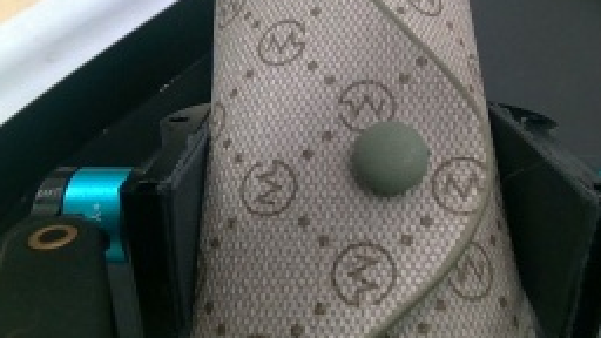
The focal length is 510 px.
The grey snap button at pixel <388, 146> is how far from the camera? around 3.3 inches
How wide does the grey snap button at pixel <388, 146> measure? around 0.5 inches
